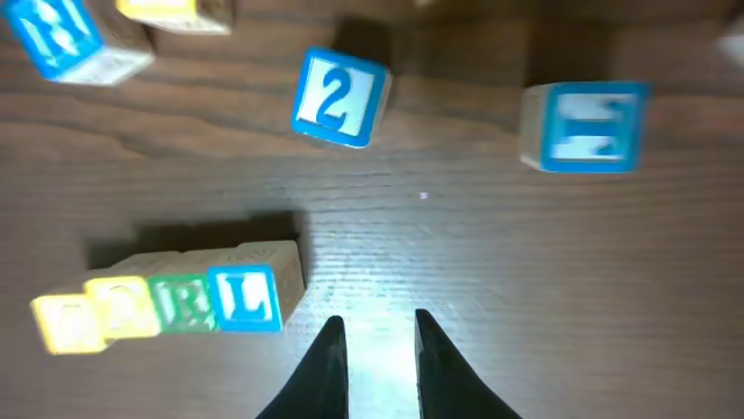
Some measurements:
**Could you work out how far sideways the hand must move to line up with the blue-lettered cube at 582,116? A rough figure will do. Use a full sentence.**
Measured left/right from the fingertips, the blue-lettered cube at 582,116 sits 7 cm to the right.

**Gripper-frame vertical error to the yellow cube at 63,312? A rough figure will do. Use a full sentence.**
The gripper's vertical error to the yellow cube at 63,312, expressed in its own frame, is 5 cm down.

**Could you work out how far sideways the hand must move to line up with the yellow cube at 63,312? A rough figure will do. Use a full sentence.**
Measured left/right from the fingertips, the yellow cube at 63,312 sits 14 cm to the left.

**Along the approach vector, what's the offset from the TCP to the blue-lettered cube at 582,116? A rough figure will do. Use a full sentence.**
Along the gripper's pointing direction, the blue-lettered cube at 582,116 lies ahead of the fingertips by 6 cm.

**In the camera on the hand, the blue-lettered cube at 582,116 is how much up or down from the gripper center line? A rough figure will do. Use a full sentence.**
Measured in the wrist cam image, the blue-lettered cube at 582,116's vertical distance from the end effector's aim line is 5 cm up.

